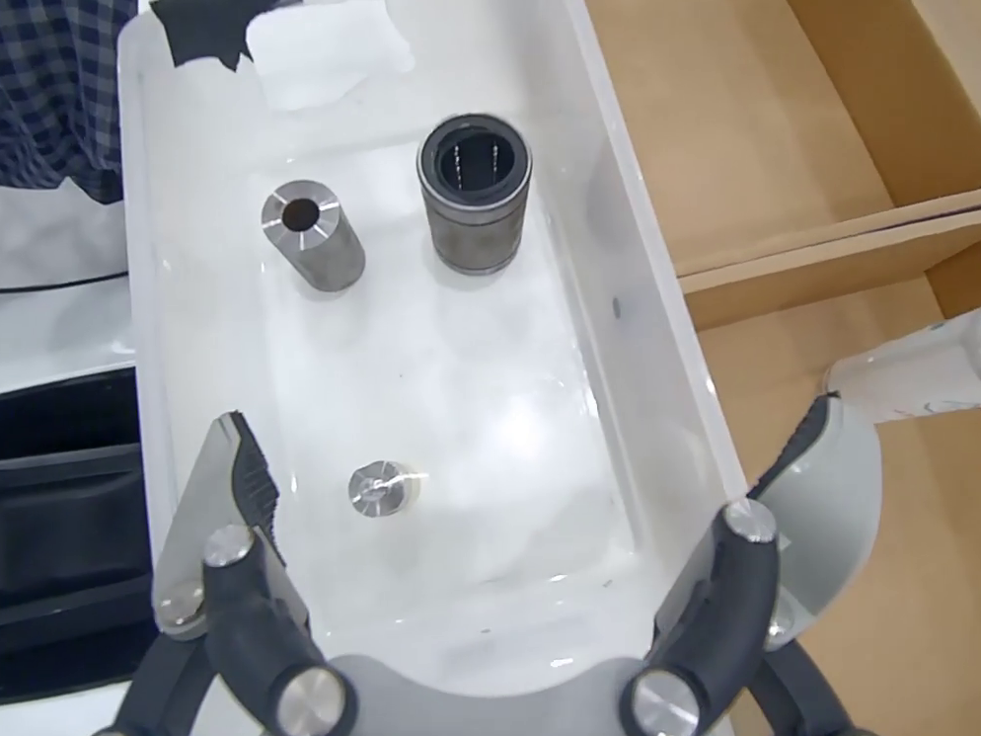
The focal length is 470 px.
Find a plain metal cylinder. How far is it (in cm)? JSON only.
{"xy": [304, 221], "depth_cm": 23.2}
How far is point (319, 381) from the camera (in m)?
0.258
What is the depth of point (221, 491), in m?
0.095
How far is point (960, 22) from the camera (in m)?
0.281
